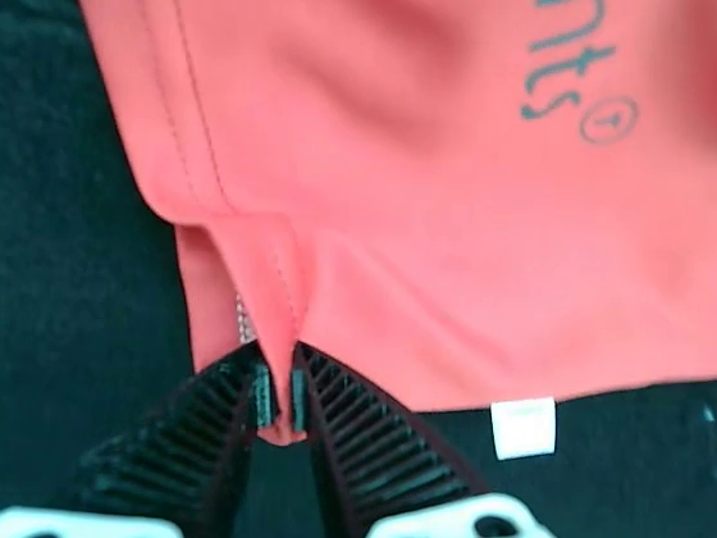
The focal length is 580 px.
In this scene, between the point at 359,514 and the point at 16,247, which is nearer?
the point at 359,514

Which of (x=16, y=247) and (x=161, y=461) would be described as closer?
(x=161, y=461)

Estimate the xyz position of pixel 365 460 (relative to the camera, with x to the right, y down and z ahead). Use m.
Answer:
(0.001, 0.030, 0.091)

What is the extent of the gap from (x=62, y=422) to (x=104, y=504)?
9.4 centimetres

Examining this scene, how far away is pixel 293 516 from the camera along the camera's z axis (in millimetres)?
188

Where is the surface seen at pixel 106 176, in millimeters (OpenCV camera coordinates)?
(-59, -22, 135)

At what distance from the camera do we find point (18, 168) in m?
0.132

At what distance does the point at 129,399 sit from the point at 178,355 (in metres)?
0.019

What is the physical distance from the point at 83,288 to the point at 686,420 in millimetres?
179

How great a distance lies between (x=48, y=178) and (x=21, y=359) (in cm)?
5.2

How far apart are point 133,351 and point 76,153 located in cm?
5.4

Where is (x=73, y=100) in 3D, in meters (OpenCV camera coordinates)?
(-0.063, -0.037, 0.127)

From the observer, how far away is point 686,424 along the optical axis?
184 mm

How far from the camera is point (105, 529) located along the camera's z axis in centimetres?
7.1

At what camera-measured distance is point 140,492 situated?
8.2 centimetres

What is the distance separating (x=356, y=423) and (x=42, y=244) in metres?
0.094

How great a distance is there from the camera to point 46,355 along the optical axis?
15.3 centimetres

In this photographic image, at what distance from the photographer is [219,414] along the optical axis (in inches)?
3.89

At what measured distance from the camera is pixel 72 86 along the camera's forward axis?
12.6 cm

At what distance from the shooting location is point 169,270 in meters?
0.146
